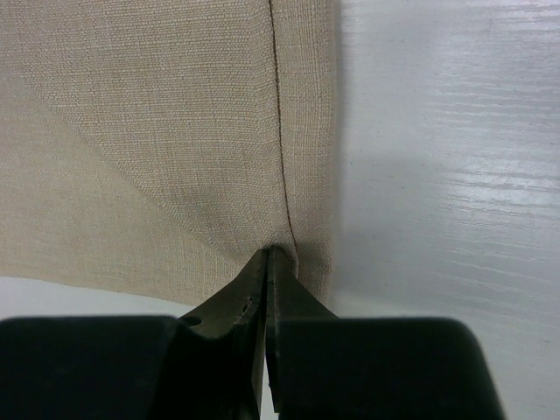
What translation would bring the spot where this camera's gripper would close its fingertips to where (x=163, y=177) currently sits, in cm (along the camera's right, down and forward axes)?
(-4.6, -3.5, 0.1)

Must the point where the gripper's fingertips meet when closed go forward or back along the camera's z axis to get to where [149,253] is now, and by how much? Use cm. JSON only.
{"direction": "forward", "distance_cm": 2.4}

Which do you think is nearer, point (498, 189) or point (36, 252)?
point (498, 189)

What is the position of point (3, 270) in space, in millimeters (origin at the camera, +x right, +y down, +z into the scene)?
(-171, 36, 210)

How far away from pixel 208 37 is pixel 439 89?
0.081m

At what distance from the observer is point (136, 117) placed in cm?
14.4

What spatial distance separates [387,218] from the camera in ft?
0.432

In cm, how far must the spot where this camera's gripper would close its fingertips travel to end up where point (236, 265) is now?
2.2

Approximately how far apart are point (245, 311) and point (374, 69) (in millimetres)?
85

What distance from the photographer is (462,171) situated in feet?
0.385

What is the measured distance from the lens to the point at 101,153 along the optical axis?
156 mm

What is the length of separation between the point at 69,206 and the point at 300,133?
126 millimetres

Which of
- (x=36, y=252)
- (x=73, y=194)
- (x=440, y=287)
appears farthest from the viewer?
(x=36, y=252)

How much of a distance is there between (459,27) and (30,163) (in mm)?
191

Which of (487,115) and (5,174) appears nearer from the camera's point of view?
(487,115)

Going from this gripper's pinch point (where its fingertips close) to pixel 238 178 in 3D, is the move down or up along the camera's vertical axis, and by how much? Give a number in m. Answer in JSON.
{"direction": "up", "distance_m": 0.033}

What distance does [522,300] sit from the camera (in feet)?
0.430

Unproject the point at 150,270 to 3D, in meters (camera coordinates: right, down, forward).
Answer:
(-0.068, 0.030, 0.178)

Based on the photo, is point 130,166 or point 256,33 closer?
point 256,33

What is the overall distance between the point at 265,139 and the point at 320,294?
0.072 m

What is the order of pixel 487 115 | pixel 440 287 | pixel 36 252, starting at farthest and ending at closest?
pixel 36 252
pixel 440 287
pixel 487 115

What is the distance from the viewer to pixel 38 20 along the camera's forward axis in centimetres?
13.8

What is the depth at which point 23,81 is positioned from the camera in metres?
0.151

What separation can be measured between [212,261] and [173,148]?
5.6cm

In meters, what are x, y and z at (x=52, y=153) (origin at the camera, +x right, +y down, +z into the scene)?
(-0.109, -0.028, 0.163)

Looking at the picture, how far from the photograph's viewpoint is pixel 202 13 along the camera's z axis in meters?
0.119

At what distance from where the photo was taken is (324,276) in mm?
150
